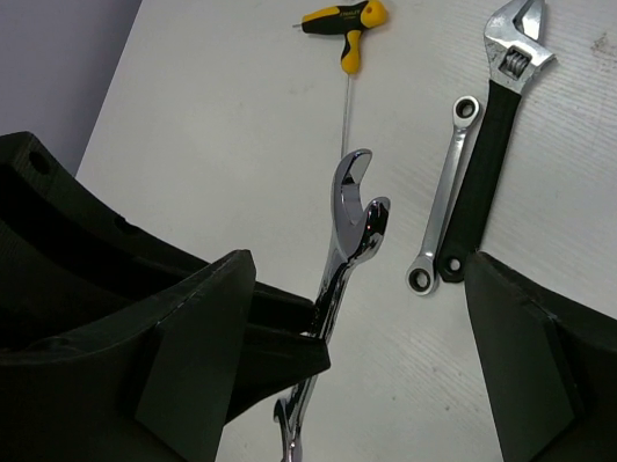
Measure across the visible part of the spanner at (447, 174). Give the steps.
Physical span ~ 13.7 cm
Edges: (418, 294), (467, 96)
Apparent span = sqrt((467 - 418)**2 + (294 - 96)**2) = 204 px
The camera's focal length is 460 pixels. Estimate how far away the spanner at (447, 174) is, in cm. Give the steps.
Depth = focal length * physical span / apparent span = 460 * 13.7 / 204 = 30.9 cm
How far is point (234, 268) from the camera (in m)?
0.131
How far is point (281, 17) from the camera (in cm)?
40.4
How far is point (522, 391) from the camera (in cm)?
9.7
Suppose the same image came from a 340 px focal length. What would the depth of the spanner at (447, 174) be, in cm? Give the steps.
Depth = focal length * physical span / apparent span = 340 * 13.7 / 204 = 22.8 cm
